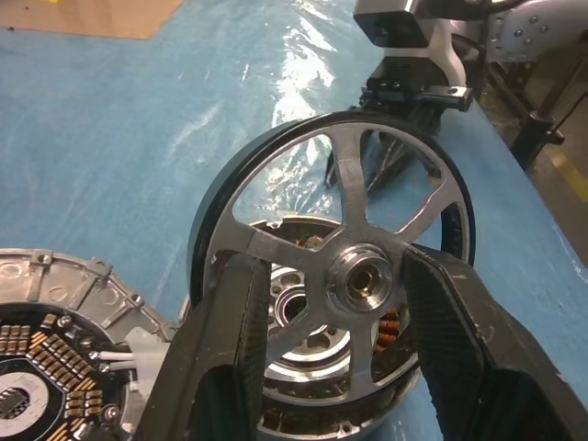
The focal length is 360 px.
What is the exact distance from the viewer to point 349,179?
99 millimetres

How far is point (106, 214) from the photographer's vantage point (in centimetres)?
22.2

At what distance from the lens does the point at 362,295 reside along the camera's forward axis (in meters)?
0.101

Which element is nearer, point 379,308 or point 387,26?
point 379,308

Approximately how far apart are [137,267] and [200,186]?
0.071 m

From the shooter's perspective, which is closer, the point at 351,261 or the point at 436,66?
the point at 351,261

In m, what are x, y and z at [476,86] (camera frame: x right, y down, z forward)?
(0.132, -0.101, 0.260)

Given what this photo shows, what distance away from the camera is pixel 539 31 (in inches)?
10.11

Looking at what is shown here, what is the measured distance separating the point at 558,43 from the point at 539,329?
218 mm

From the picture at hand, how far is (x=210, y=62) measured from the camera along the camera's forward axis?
0.367m

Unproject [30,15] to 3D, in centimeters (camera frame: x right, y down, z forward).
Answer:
(-33.2, -26.2, 43.6)

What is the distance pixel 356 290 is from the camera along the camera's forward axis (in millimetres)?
100

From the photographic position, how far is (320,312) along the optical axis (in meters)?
0.102

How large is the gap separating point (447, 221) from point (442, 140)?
19.7 centimetres

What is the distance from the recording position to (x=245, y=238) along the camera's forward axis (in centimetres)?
9.4

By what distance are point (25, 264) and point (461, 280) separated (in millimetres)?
119
